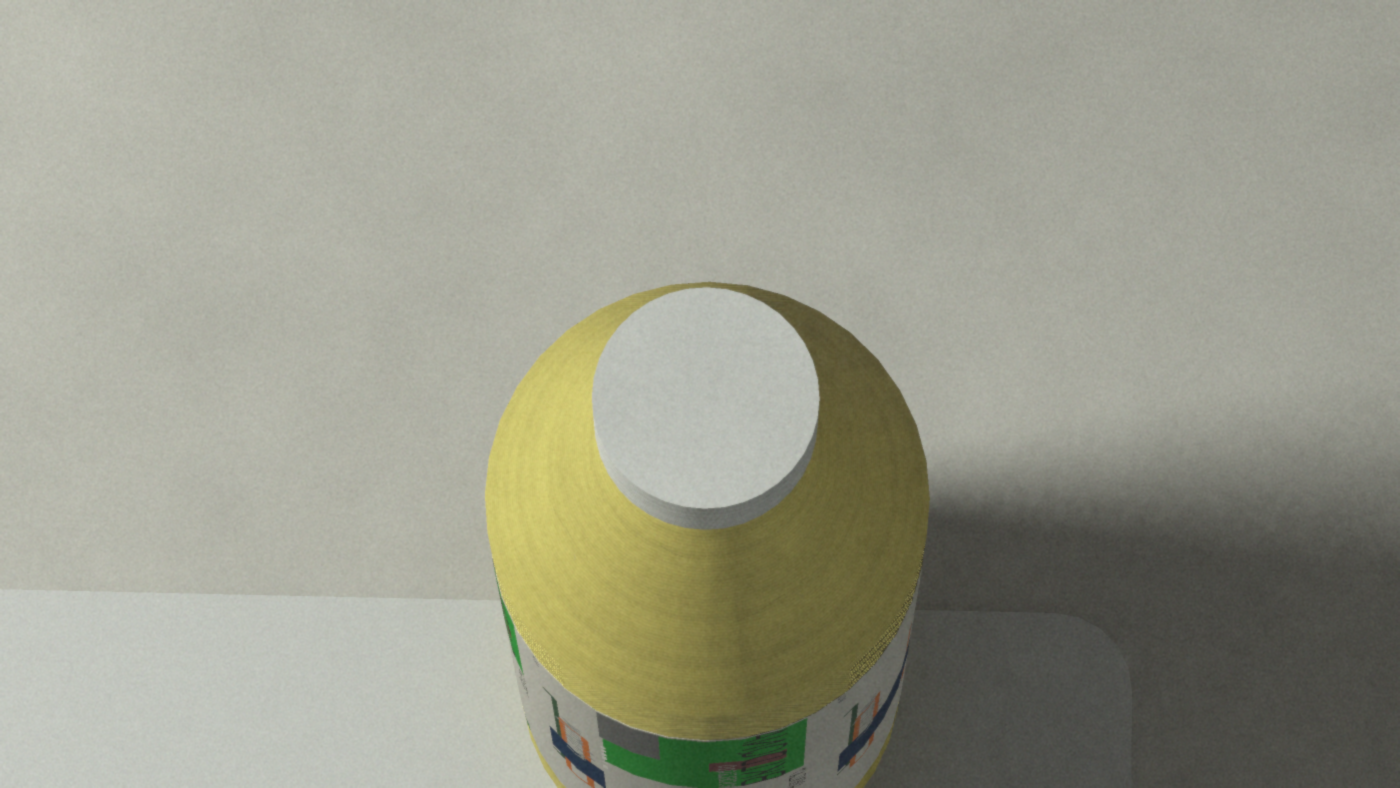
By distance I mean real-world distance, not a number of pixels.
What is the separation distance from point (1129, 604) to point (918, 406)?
0.049 m

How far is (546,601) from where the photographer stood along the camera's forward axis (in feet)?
2.493

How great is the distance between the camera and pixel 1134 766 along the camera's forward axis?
0.900m

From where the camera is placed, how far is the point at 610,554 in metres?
0.742

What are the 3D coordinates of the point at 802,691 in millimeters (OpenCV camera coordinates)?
(14, 42, 763)

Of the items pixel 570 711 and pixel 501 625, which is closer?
pixel 570 711

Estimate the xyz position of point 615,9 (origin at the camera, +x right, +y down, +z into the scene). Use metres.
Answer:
(-0.015, -0.066, 0.932)

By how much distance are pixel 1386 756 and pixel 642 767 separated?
15.0 centimetres

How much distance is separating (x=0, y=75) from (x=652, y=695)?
0.225m

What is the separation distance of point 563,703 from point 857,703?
0.044m

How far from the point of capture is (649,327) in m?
0.715

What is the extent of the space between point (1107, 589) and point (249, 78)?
0.171m

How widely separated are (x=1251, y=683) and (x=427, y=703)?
0.451ft

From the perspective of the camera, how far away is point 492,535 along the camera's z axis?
0.768 metres

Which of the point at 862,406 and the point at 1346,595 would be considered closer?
the point at 862,406

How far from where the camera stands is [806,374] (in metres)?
0.714

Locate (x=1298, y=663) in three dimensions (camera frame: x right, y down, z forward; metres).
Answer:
(0.100, 0.045, 0.904)

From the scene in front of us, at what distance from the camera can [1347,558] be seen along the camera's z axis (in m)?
0.908

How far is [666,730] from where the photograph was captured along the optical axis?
77.8cm

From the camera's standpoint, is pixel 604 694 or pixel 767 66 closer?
pixel 604 694

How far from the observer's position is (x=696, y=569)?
2.419 ft
